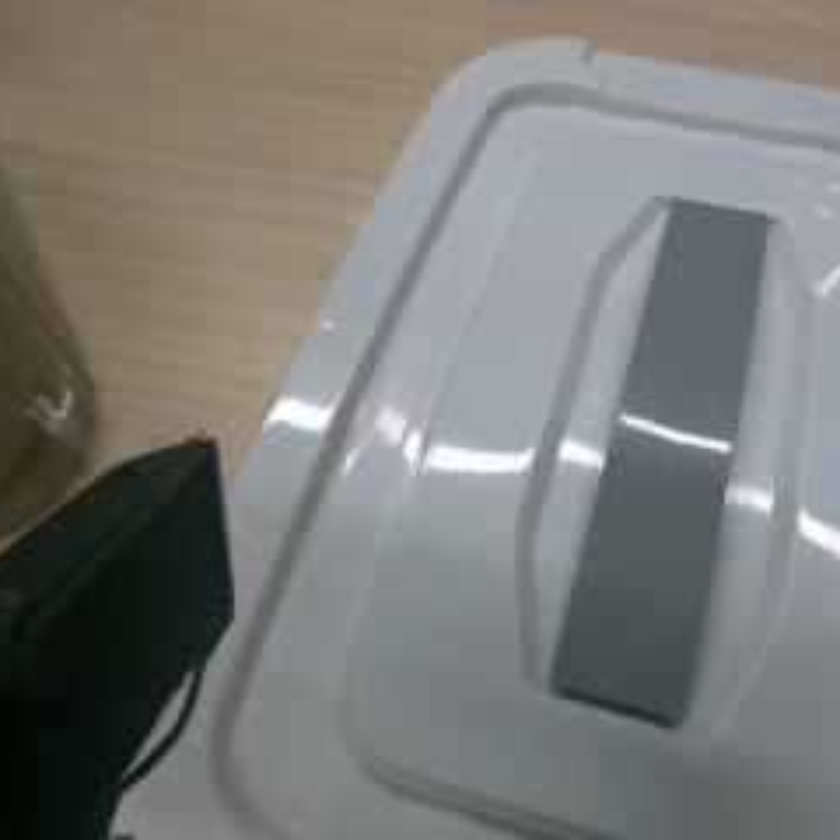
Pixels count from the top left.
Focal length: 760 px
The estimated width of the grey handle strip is 24 millimeters.
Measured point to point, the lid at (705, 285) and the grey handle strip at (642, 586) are 76 millimeters apart.
